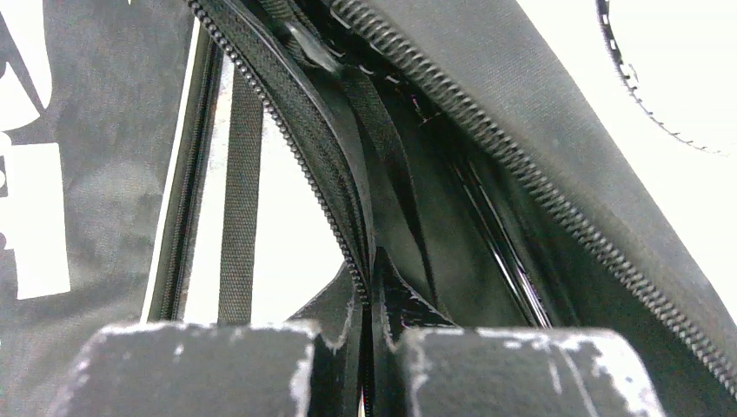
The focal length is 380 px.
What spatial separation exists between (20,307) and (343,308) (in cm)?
21.7

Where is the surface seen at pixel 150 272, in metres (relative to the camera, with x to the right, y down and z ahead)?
(-0.126, 0.035, 0.211)

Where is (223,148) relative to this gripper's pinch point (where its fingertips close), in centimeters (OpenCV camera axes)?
(-8.8, -5.5, 7.6)

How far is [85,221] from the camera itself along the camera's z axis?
0.689 ft

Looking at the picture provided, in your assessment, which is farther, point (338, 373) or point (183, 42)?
point (183, 42)

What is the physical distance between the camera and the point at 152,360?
0.032 meters

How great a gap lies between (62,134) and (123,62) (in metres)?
0.054

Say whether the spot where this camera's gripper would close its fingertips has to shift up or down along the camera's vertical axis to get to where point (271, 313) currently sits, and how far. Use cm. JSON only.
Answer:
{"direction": "down", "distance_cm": 4.2}

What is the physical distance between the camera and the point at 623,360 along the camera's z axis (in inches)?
1.27

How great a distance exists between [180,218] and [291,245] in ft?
0.214

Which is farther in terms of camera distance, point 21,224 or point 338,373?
point 21,224

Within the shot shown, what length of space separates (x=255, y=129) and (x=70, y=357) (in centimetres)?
15.9

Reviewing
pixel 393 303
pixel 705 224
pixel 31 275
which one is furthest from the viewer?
pixel 705 224

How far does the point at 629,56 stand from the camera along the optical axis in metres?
0.263

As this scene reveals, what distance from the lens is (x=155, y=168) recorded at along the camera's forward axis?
217 mm

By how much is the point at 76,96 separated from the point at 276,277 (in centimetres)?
15.5

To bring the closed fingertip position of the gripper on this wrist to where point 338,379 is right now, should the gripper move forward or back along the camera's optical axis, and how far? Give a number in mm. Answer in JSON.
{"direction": "back", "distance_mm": 100}

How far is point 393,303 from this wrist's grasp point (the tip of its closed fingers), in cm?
6.0

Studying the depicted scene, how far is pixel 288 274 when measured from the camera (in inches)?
8.78

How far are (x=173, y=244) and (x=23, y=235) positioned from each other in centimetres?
7.9

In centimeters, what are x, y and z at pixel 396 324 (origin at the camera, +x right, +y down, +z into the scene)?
(0.5, 2.4, 7.7)

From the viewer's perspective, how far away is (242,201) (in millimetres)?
223

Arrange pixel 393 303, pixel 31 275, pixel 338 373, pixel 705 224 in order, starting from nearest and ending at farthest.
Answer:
pixel 338 373 < pixel 393 303 < pixel 31 275 < pixel 705 224

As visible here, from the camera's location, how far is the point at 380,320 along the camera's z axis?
0.081 m

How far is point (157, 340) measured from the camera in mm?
33

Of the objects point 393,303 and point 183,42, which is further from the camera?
point 183,42

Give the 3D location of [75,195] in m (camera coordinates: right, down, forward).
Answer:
(-0.169, -0.008, 0.211)
